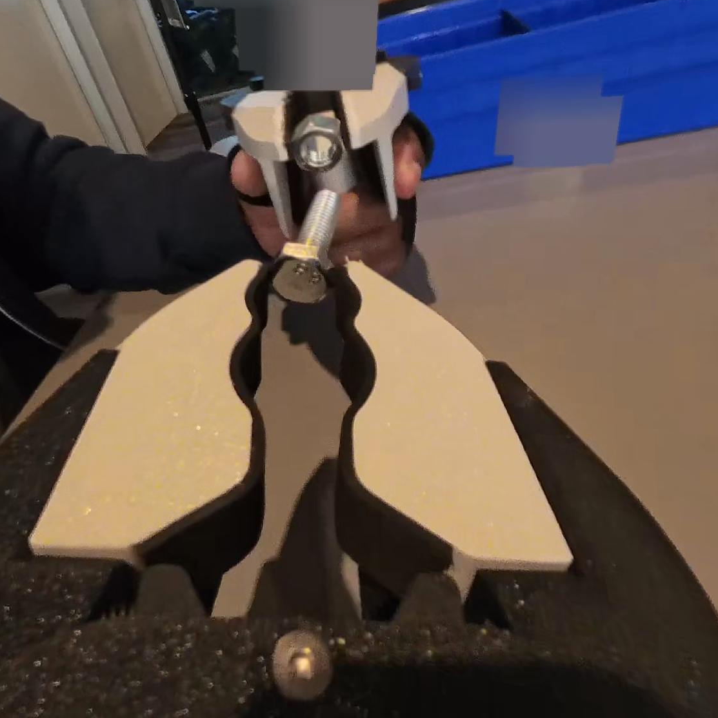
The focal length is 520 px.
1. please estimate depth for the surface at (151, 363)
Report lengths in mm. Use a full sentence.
Seen from the camera, the surface at (151, 363) lies at a depth of 89 millimetres.
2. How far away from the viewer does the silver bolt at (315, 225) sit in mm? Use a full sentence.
Relative to the camera, the silver bolt at (315, 225) sits at a depth of 141 millimetres.
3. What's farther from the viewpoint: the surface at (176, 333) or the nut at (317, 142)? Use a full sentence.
Measured from the camera, the farther of the surface at (176, 333) and the nut at (317, 142) is the nut at (317, 142).
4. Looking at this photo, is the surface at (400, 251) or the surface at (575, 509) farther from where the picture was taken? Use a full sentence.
Given the surface at (400, 251) and the surface at (575, 509), the farther one from the lens is the surface at (400, 251).
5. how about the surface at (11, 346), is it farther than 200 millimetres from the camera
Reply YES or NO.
YES
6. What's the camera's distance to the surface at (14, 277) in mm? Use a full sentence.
The surface at (14, 277) has a depth from the camera of 365 millimetres.
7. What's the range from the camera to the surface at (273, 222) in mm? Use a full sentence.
The distance from the camera to the surface at (273, 222) is 286 millimetres.
